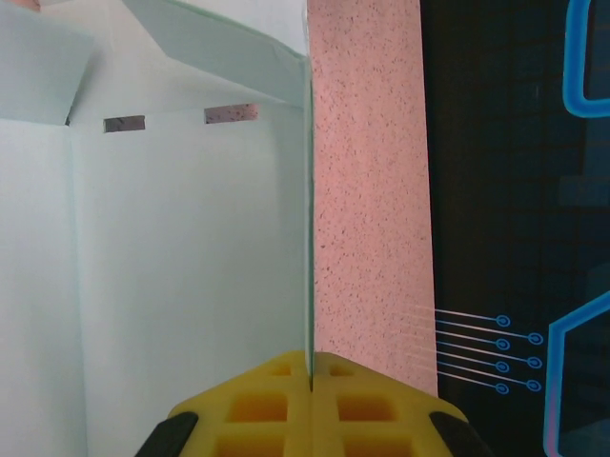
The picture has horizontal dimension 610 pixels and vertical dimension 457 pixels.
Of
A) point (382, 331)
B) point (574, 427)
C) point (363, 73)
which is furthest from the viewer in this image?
point (574, 427)

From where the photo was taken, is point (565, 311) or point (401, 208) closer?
point (401, 208)

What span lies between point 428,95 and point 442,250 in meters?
0.213

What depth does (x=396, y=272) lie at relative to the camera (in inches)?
16.46

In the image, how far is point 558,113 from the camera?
408 millimetres

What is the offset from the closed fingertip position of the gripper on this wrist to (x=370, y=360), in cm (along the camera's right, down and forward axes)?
(6.3, 9.5, 28.4)

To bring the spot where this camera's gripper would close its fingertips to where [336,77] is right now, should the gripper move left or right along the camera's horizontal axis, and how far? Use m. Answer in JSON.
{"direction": "right", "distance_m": 0.023}

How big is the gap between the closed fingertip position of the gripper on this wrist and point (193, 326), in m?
0.050

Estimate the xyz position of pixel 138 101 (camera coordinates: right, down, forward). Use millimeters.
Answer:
(-52, -41, 115)

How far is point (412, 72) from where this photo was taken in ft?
1.386

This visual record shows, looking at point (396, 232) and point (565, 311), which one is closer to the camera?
point (396, 232)

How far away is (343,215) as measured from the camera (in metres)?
0.320

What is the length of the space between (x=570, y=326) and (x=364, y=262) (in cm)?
30.9

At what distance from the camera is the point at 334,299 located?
0.315 metres

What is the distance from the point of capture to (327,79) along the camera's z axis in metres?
0.289

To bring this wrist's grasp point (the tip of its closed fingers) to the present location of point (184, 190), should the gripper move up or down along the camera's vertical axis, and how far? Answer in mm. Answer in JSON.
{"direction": "up", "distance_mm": 48}

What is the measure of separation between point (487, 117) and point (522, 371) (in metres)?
0.350

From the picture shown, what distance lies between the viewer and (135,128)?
0.116 m

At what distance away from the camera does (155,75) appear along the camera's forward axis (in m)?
0.114

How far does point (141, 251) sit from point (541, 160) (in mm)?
460

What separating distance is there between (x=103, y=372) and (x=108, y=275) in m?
0.031

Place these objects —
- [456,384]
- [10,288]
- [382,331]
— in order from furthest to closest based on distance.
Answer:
[456,384]
[382,331]
[10,288]

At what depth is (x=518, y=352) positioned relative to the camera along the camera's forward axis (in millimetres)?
511

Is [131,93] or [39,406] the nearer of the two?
[131,93]

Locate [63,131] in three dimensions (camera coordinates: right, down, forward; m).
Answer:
(-0.071, -0.029, 0.108)

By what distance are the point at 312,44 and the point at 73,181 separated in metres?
0.214

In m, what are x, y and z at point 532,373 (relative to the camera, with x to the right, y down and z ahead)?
(0.311, 0.195, 0.508)
